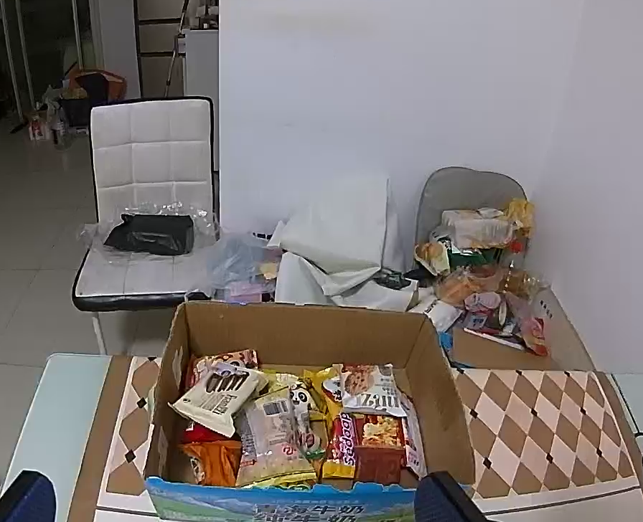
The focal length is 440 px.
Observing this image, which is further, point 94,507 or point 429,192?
point 429,192

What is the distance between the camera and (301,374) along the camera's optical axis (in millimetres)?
588

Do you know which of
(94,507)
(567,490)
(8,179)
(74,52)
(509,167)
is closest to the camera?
(94,507)

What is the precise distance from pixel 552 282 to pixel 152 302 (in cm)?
114.6

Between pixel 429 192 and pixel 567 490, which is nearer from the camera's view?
pixel 567 490

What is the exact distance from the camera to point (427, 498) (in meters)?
0.101

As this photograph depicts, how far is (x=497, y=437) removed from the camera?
56.6 cm

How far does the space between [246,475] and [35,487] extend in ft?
1.233

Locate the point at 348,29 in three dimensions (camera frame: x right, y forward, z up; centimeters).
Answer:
(9.2, 100.5, 58.7)

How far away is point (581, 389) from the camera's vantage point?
67.2 cm

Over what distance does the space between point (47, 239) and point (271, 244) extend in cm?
141.8

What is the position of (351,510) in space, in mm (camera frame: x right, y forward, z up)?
(40, 396, -249)

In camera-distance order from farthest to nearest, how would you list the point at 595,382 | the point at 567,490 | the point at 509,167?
the point at 509,167, the point at 595,382, the point at 567,490

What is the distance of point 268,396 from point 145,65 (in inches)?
143.75

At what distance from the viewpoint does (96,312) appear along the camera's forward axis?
3.792ft

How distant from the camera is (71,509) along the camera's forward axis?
38.2 centimetres

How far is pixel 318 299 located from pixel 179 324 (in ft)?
2.058

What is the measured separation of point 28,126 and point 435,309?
152.40 inches

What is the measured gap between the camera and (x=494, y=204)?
1256 mm

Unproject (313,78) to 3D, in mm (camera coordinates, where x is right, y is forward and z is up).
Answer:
(-3, 1082, 476)

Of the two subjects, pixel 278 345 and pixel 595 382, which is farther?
pixel 595 382

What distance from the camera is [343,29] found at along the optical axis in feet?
3.305

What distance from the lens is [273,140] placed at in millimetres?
1179
